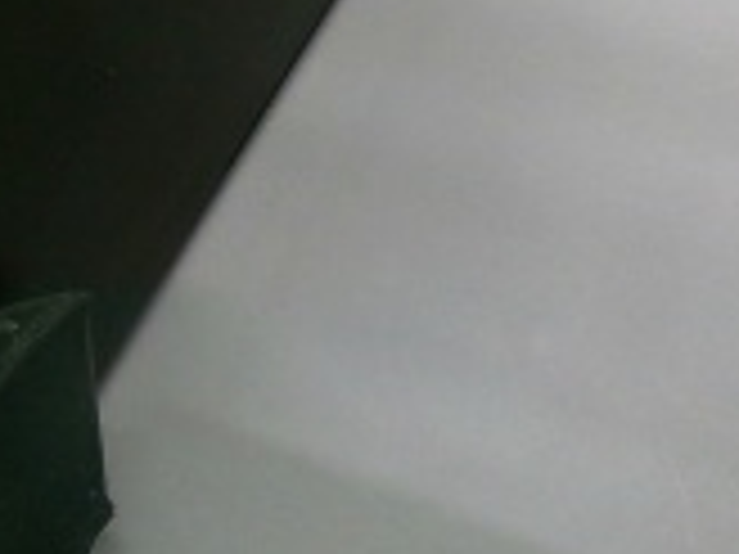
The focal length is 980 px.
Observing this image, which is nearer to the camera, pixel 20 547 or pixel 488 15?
pixel 20 547

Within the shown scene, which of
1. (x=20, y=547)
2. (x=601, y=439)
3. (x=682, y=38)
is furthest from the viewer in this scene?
(x=682, y=38)

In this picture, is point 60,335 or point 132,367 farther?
point 132,367

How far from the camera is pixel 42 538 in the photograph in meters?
0.088

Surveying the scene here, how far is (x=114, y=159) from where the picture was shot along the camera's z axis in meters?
0.140

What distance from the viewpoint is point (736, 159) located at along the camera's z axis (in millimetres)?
155

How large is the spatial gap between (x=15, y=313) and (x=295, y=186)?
0.261 feet

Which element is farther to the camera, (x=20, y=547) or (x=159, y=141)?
(x=159, y=141)

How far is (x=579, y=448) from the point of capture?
13.7 centimetres

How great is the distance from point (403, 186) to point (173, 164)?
3.7cm

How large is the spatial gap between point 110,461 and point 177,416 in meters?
0.012

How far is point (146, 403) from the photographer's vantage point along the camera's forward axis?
0.151 metres

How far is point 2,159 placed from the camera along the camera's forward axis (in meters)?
0.122

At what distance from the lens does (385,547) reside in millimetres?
134

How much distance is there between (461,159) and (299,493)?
0.201 feet

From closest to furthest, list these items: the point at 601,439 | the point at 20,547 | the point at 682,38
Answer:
the point at 20,547 < the point at 601,439 < the point at 682,38

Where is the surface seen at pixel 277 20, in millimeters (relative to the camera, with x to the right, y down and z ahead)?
(-15, -44, 167)

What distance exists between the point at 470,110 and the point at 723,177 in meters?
0.044

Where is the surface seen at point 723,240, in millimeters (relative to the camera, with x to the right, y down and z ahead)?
(55, -6, 149)

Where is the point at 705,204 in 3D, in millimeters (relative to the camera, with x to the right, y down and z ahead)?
(53, -11, 152)

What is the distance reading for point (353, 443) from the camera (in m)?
0.143

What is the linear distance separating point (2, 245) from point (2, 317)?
0.124 feet

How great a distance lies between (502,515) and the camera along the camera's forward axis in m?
0.134
